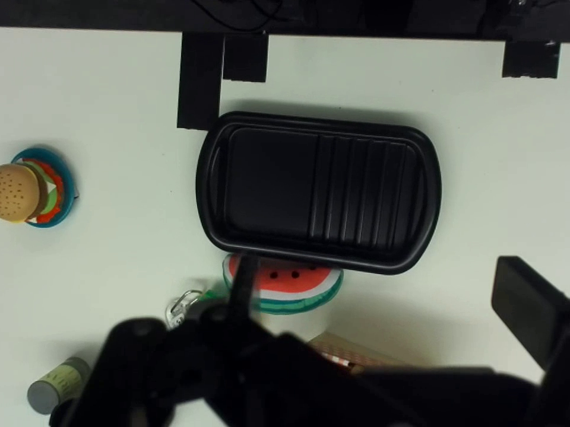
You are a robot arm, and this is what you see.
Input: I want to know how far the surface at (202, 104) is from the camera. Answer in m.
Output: About 0.498 m.
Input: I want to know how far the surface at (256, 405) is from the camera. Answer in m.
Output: About 0.098 m.
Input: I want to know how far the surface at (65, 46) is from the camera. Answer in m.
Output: About 0.524 m.
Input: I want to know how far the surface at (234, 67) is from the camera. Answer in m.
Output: About 0.485 m.
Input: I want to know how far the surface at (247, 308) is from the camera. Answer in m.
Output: About 0.124 m.
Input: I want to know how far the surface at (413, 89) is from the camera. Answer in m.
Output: About 0.452 m.
